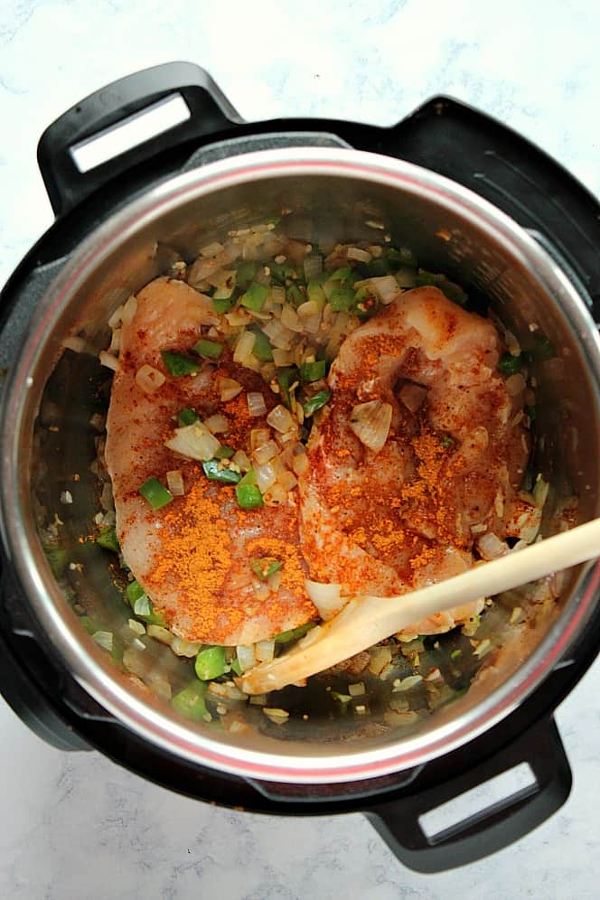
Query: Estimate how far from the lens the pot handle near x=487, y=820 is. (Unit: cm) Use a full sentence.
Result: From where the picture was taken, the pot handle near x=487, y=820 is about 51.6 cm away.
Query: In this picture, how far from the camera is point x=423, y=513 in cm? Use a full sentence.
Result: In camera coordinates, point x=423, y=513 has a depth of 56.1 cm.
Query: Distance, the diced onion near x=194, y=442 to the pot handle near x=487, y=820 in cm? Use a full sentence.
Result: As the crow flies, the diced onion near x=194, y=442 to the pot handle near x=487, y=820 is 20.2 cm.
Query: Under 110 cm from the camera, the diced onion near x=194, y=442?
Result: Yes
